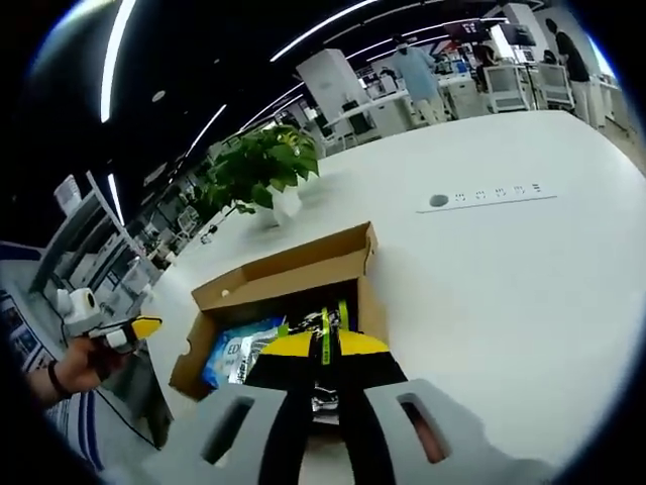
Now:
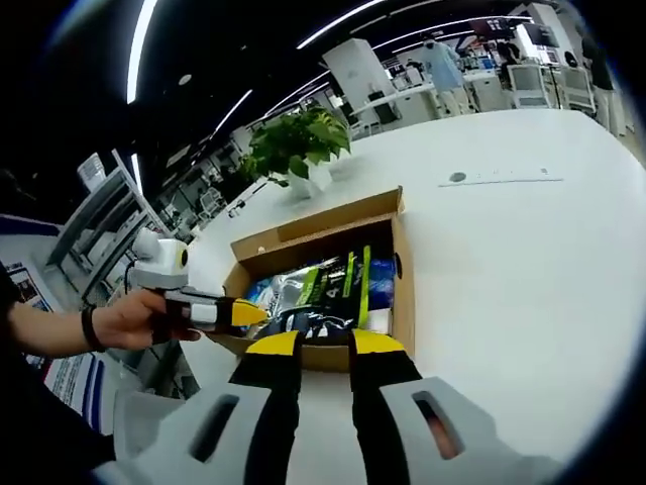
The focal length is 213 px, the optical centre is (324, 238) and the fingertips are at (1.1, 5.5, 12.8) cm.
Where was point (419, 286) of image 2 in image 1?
[396, 339]
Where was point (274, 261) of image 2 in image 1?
[238, 310]
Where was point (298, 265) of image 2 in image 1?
[265, 316]
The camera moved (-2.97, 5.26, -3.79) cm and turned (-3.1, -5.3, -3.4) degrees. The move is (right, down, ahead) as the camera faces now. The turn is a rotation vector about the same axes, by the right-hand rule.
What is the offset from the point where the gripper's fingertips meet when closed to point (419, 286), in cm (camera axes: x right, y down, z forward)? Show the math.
Same point in image 1: (396, 339)
Lens distortion: too large to triangulate
Estimated depth ≈ 25.3 cm
Right of the camera ≈ 12.4 cm
Down from the camera ≈ 6.2 cm
From the fingertips = (right, down, depth) - fingertips = (12.4, 6.2, 25.3) - (1.1, 5.5, 12.8) = (11.3, 0.7, 12.5) cm
Would the fingertips close on that exact spot? no
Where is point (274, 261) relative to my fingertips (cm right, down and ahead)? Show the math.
Same point in image 1: (238, 310)
Lens distortion: too large to triangulate
Estimated depth ≈ 34.5 cm
Right of the camera ≈ -8.3 cm
Down from the camera ≈ 3.7 cm
From the fingertips = (right, down, depth) - fingertips = (-8.3, 3.7, 34.5) - (1.1, 5.5, 12.8) = (-9.4, -1.8, 21.7) cm
Would the fingertips close on that exact spot? no
